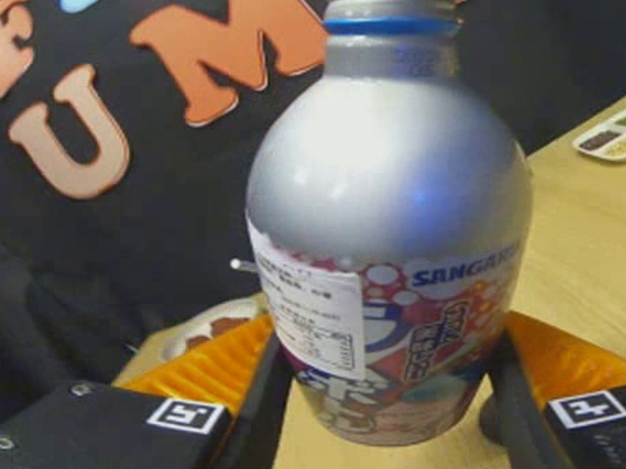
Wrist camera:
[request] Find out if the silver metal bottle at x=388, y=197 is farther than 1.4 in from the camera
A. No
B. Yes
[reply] B. Yes
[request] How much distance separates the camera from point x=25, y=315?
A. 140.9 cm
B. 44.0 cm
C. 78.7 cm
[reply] C. 78.7 cm
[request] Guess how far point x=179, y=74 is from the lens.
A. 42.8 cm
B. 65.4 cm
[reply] B. 65.4 cm
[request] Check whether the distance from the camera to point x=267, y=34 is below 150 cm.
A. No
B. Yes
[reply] B. Yes
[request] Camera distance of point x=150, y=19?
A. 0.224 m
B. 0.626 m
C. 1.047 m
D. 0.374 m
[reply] B. 0.626 m
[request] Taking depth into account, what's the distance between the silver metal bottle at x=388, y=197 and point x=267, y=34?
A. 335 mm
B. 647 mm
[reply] B. 647 mm
